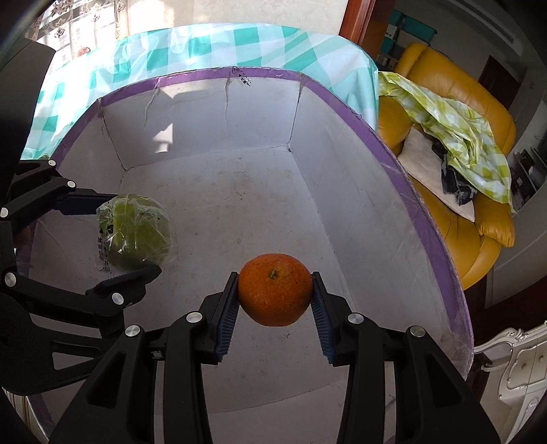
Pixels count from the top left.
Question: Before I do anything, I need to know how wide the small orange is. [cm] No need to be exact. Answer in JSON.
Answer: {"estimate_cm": 4}

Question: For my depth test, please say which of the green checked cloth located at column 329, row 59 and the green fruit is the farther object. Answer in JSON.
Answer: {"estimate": "green checked cloth"}

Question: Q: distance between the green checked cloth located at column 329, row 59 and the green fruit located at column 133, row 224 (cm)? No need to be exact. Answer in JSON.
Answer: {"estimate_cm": 29}

